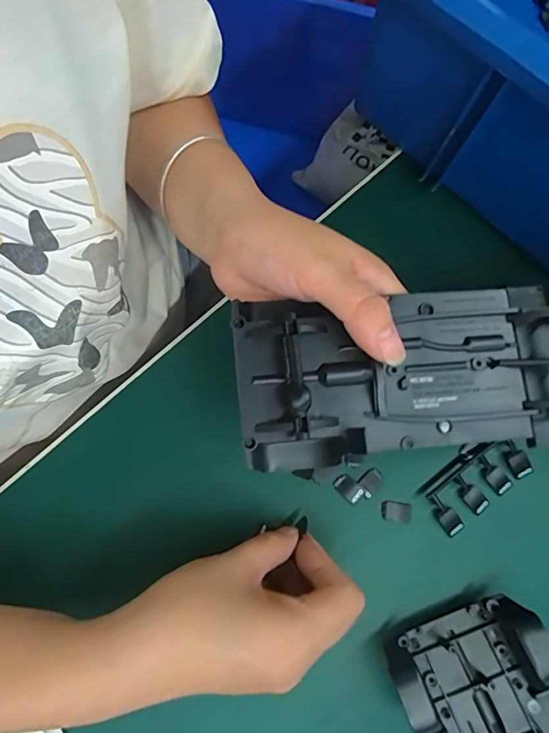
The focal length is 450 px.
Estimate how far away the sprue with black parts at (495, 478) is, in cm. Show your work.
Endpoints: (436, 521), (523, 449)
Actual size ≈ 6.6 cm
Size in the image = √((523 − 436)² + (521 − 449)²) = 113 px
Distance = focal length × actual size ÷ size in the image = 450 × 6.6 ÷ 113 = 26.3 cm
